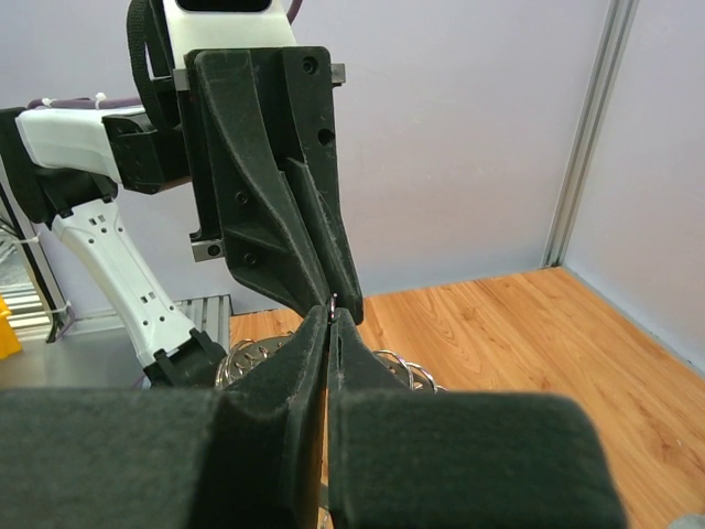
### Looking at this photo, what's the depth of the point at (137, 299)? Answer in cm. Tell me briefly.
The point at (137, 299) is at a depth of 48.6 cm.

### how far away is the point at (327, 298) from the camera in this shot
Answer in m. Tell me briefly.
From the viewpoint of this photo, the point at (327, 298) is 0.154 m away.

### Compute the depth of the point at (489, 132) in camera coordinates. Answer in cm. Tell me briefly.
The distance from the camera to the point at (489, 132) is 80.3 cm.

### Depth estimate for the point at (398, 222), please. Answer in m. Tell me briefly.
Measured from the camera, the point at (398, 222) is 0.853 m away.

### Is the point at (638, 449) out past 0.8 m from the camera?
nope

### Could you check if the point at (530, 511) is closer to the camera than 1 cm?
nope

